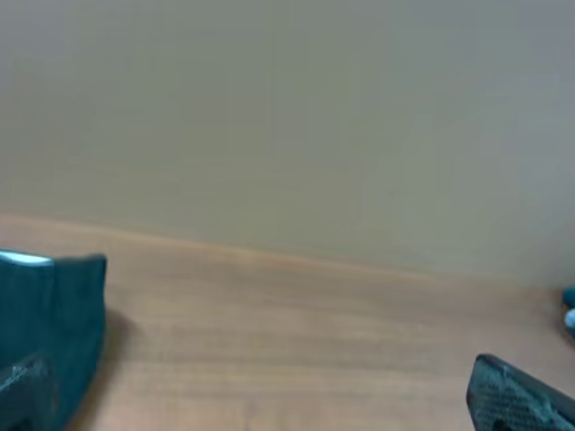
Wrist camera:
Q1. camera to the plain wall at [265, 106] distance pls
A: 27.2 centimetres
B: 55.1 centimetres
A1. B

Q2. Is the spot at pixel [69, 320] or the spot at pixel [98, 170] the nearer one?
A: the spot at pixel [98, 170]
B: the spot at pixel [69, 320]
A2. B

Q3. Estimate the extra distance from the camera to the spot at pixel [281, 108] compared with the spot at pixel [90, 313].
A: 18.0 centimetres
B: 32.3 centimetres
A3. A

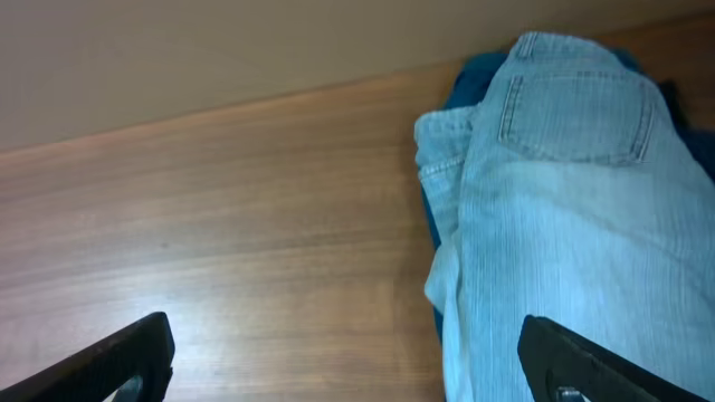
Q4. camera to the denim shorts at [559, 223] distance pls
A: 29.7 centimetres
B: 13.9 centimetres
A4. A

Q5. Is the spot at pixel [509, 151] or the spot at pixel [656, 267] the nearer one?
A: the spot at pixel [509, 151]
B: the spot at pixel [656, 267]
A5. B

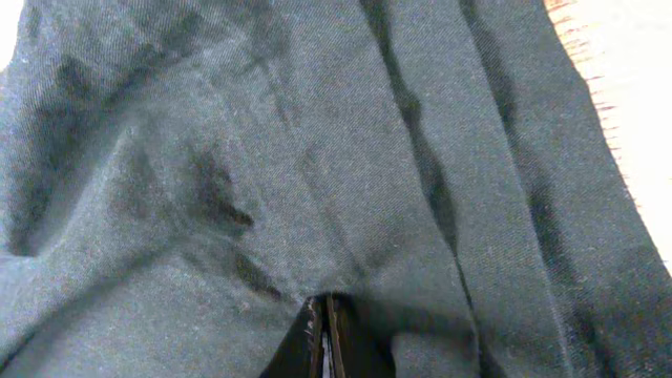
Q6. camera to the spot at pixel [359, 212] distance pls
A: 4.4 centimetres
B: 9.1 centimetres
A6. B

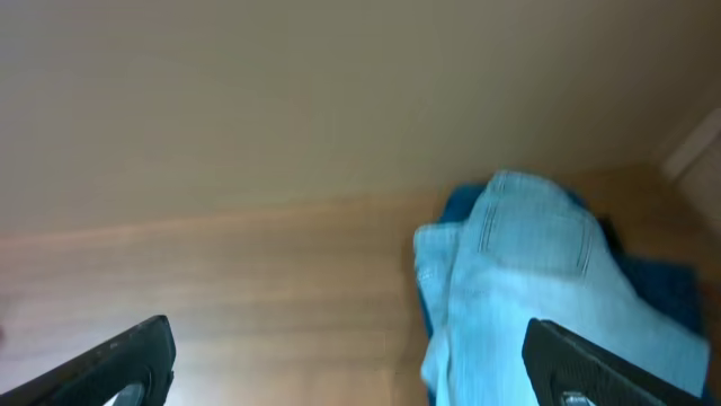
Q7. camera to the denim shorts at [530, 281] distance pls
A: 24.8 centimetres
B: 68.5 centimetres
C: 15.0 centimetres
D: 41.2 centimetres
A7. D

